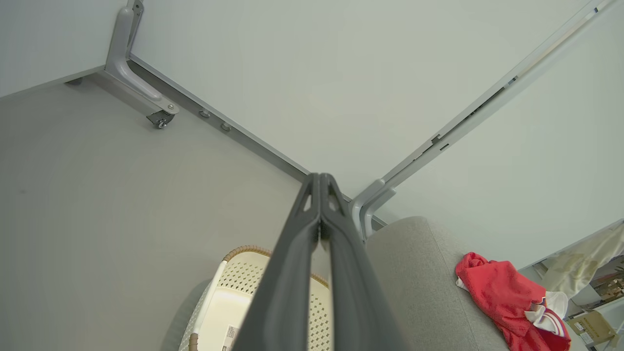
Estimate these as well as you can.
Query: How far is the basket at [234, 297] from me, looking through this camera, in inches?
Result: Depth: 21.7 in.
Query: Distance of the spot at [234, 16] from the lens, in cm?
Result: Maybe 66.2 cm.
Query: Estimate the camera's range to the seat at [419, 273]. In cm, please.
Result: About 59.7 cm.
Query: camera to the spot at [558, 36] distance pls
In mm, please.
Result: Its depth is about 632 mm.
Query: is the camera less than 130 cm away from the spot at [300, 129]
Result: yes
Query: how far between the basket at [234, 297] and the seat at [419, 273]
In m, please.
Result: Estimated: 0.460 m.
